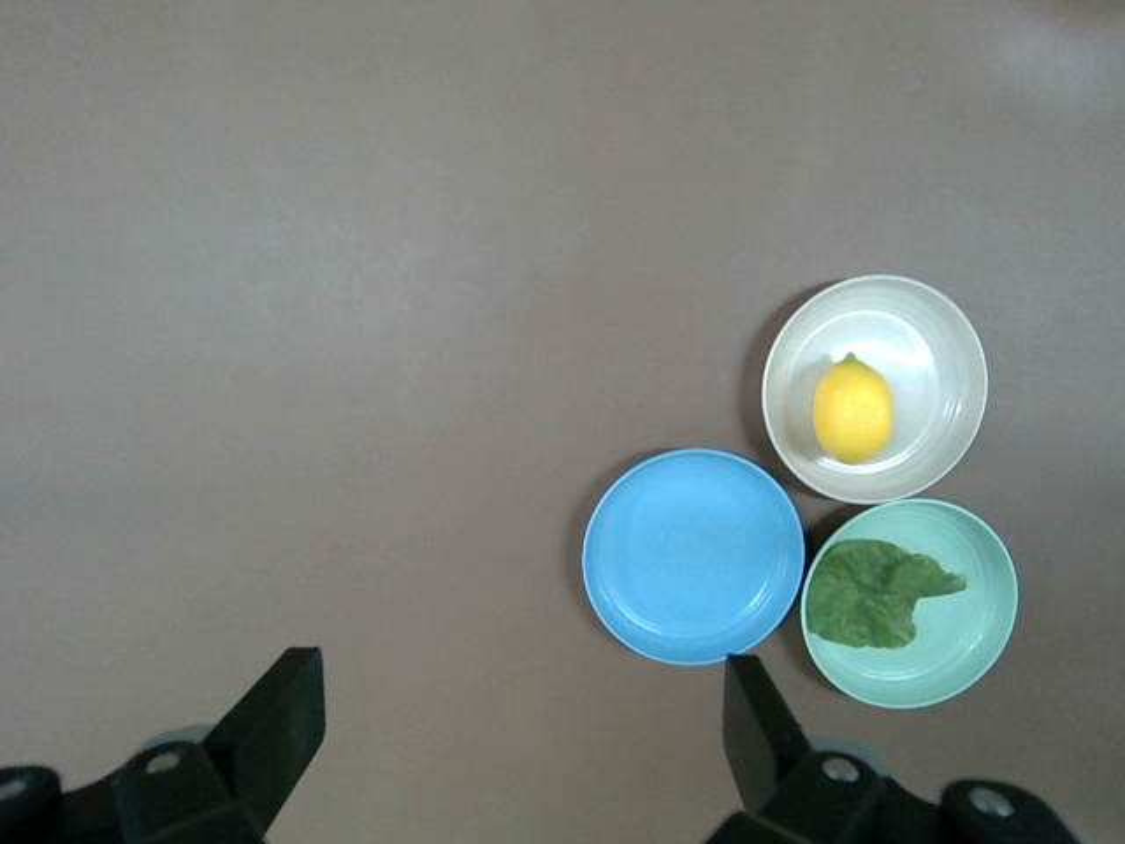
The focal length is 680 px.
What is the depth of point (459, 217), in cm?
58.4
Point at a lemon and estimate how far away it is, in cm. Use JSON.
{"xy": [853, 403], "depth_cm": 55.6}
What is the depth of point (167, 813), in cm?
9.8
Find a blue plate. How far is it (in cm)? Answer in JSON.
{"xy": [693, 552], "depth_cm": 61.9}
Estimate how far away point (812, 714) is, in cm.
64.4
